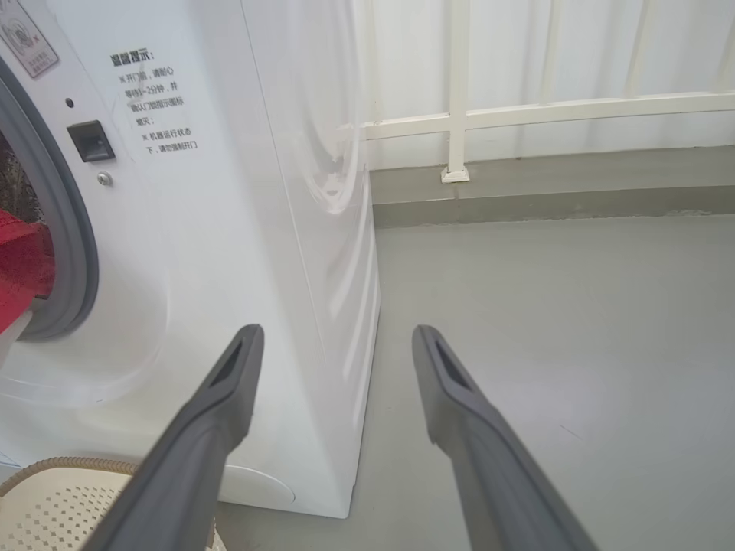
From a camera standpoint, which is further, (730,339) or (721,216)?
(721,216)

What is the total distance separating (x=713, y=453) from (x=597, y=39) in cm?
95.1

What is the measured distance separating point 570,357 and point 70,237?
2.289 ft

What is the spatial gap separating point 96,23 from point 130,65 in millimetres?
21

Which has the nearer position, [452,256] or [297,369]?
[297,369]

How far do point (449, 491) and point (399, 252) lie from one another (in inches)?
24.19

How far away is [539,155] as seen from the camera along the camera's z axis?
1.22 meters

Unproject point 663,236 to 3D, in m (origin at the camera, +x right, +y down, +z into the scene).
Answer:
(0.669, -0.087, 0.915)

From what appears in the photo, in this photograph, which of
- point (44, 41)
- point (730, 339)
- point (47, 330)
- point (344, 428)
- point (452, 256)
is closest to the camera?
point (44, 41)

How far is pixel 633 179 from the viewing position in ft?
3.33

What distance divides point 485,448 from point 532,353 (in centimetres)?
65.3

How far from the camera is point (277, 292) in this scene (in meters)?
0.24

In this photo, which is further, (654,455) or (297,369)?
(654,455)

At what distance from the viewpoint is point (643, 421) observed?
535 mm

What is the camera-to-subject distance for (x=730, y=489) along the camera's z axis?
44.8cm

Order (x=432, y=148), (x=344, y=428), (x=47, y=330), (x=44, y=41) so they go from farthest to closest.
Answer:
(x=432, y=148), (x=344, y=428), (x=47, y=330), (x=44, y=41)

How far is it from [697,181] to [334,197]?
1005 millimetres

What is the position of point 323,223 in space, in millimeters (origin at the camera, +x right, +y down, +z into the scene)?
(-41, -46, 345)

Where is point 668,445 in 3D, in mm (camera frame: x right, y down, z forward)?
(394, 223, 501)

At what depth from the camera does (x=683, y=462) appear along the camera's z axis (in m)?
0.48

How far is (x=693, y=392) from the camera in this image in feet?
1.85

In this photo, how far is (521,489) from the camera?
6.1 centimetres

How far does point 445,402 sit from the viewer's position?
0.269 feet
